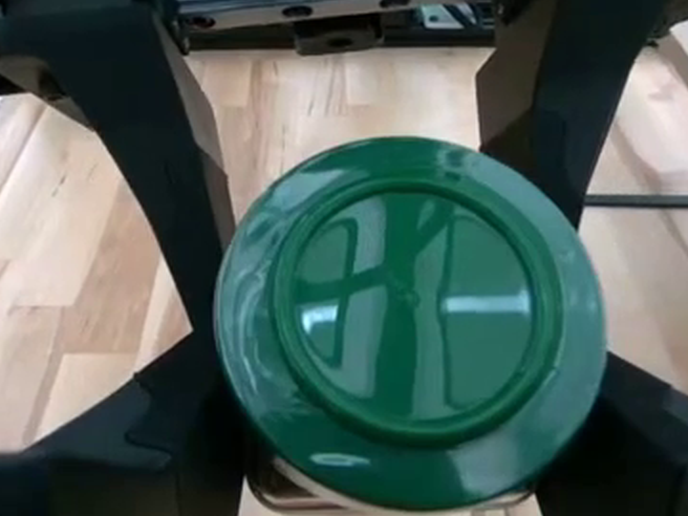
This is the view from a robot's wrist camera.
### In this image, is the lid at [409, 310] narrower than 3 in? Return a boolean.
True

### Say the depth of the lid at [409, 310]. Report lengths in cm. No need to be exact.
Roughly 7 cm.

